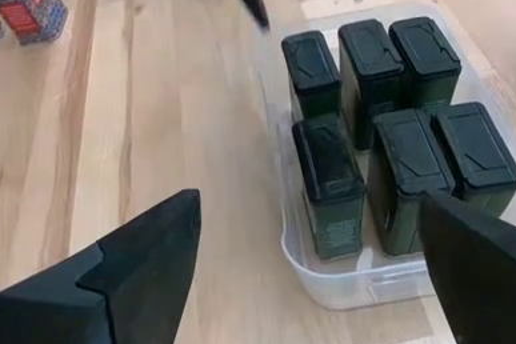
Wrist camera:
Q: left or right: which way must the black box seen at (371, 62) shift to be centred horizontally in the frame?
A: Left
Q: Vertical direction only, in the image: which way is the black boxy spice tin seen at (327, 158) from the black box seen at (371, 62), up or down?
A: Down
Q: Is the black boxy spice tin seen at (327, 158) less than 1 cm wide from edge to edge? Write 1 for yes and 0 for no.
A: 0
